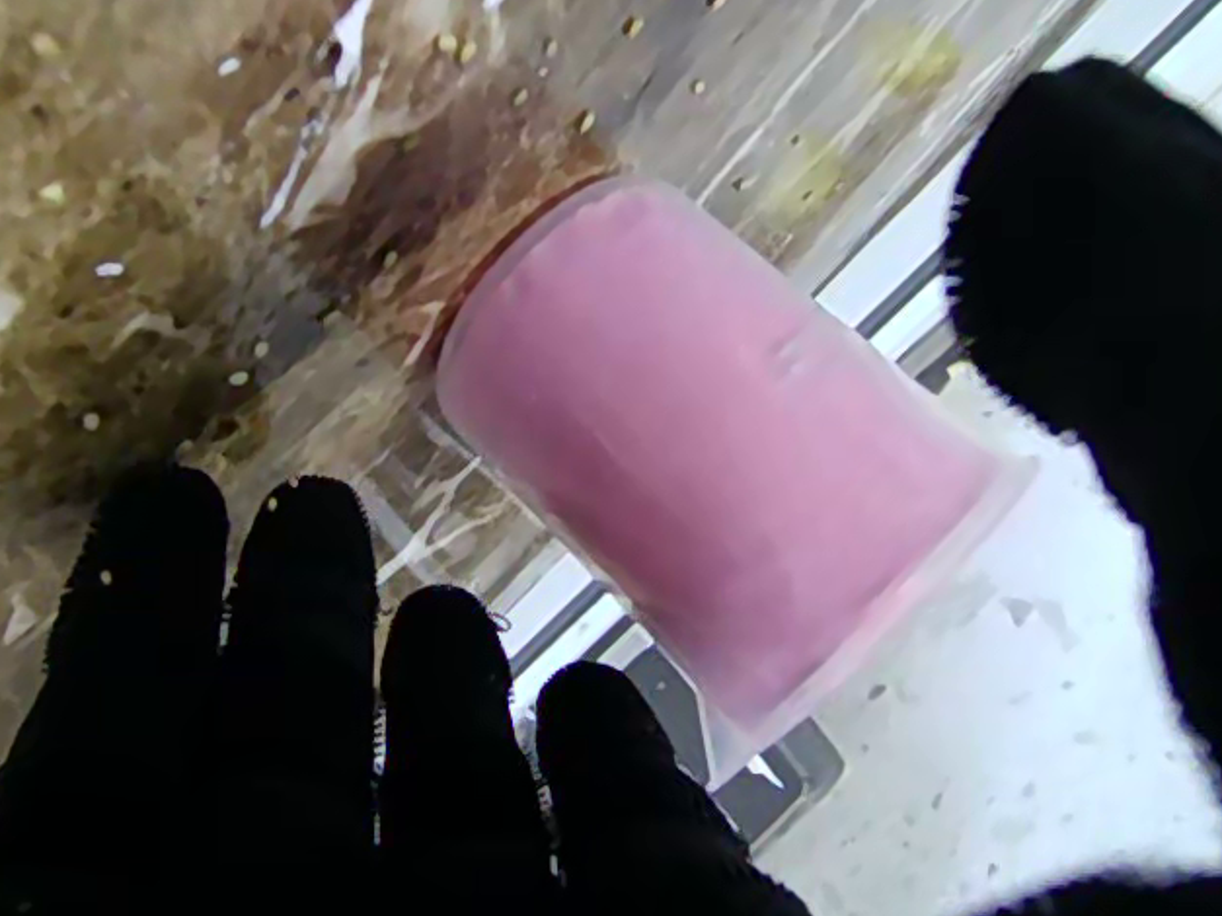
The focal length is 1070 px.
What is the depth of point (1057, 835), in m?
0.453
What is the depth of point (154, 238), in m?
0.113
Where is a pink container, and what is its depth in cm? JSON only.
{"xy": [772, 490], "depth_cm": 15.0}
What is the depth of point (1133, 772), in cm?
45.0
